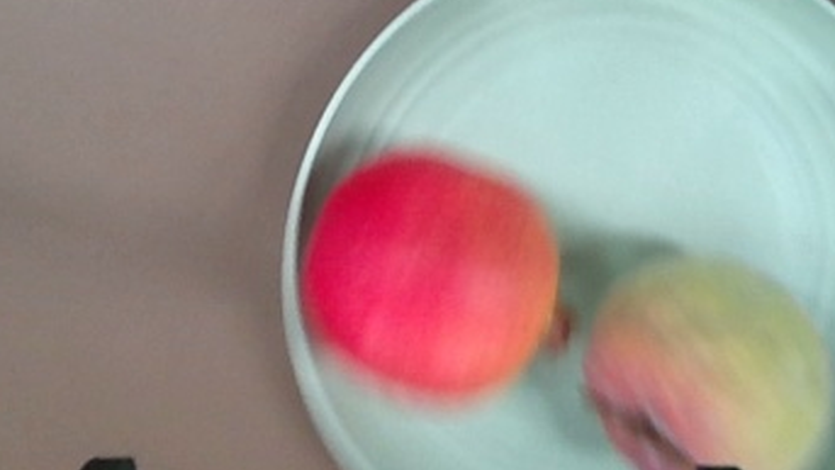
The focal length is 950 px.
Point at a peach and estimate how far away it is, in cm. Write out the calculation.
Location: (704, 364)
Endpoints: (587, 382), (831, 382)
Size in pixels = 831 - 587 = 244 px
Real size: about 7.7 cm
Distance from the camera = focal length * real size / size in pixels = 950 * 7.7 / 244 = 30.0 cm
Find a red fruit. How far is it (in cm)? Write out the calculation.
Location: (434, 259)
Endpoints: (314, 225), (549, 326)
Size in pixels = sqrt((549 - 314)^2 + (326 - 225)^2) = 256 px
Real size: about 7.6 cm
Distance from the camera = focal length * real size / size in pixels = 950 * 7.6 / 256 = 28.2 cm
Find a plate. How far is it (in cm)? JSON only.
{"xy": [651, 76], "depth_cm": 34.0}
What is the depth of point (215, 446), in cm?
34.0
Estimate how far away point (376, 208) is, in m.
0.273
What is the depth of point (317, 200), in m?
0.323
